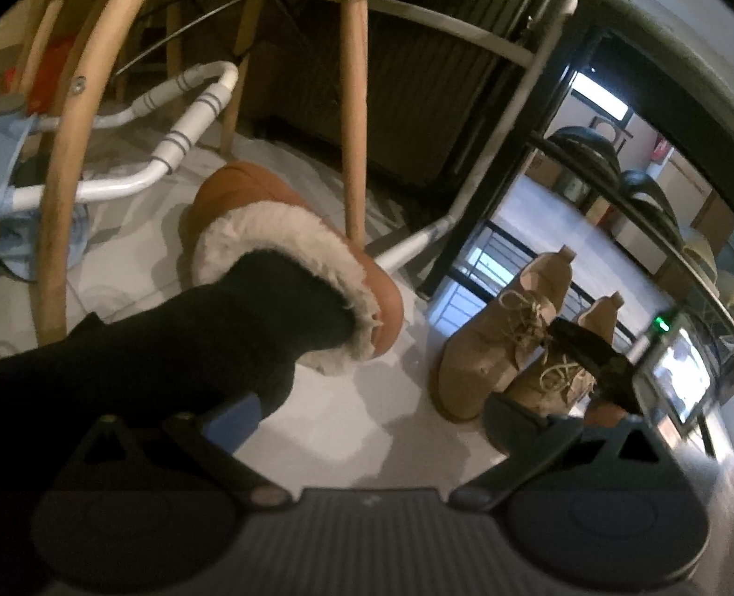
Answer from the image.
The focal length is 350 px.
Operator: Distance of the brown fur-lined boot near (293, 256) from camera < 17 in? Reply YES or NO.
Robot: YES
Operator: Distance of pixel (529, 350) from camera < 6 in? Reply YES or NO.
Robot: NO
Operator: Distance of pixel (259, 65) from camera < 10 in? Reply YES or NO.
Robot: NO
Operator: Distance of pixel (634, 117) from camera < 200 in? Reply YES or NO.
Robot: YES
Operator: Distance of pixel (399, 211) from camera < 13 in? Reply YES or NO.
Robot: NO
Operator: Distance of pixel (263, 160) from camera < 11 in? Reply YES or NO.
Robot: NO
